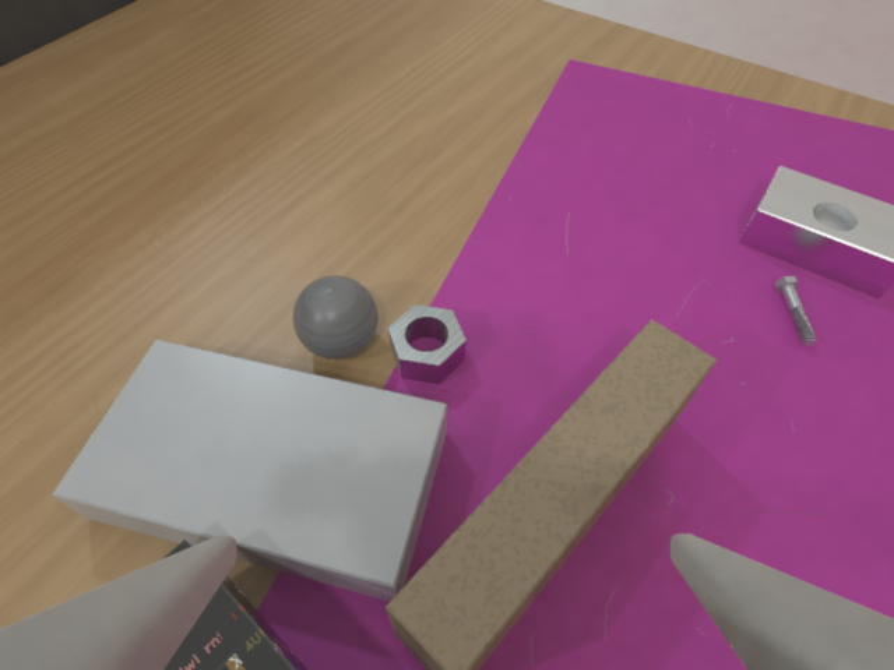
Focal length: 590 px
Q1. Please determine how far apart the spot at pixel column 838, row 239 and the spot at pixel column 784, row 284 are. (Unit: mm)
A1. 34

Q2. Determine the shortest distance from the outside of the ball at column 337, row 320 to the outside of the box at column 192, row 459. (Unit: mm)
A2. 17

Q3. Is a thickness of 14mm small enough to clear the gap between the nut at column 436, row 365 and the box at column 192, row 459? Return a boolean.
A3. True

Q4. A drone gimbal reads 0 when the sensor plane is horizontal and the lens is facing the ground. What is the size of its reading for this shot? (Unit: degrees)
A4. 36

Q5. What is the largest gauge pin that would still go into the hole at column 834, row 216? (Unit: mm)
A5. 22

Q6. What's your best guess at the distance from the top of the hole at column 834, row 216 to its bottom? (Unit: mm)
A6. 6

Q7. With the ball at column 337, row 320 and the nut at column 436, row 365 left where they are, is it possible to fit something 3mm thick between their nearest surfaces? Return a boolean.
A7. True

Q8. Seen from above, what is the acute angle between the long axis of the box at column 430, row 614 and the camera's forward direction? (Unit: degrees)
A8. 43

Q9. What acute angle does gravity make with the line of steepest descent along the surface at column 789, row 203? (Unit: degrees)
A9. 90

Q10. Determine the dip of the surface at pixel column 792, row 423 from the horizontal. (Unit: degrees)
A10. 0

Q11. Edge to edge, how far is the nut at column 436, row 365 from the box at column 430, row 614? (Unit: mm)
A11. 62

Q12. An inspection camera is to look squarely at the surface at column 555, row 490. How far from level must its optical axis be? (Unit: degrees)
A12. 90

